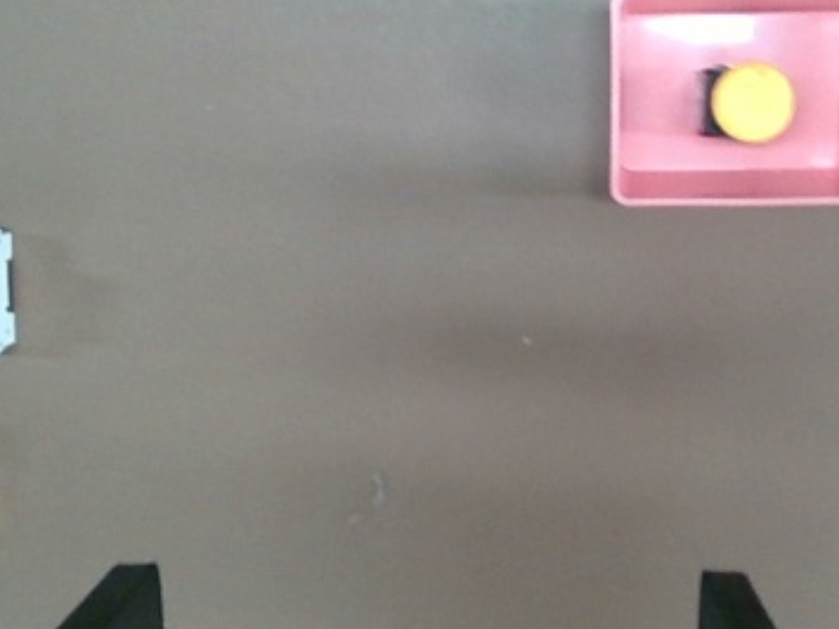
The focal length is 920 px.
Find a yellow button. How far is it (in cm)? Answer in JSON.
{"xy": [755, 102], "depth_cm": 45.1}
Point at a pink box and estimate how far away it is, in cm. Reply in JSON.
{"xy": [837, 34], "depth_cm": 51.7}
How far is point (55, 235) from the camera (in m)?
0.57
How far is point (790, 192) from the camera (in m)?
0.49
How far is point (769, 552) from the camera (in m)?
0.59
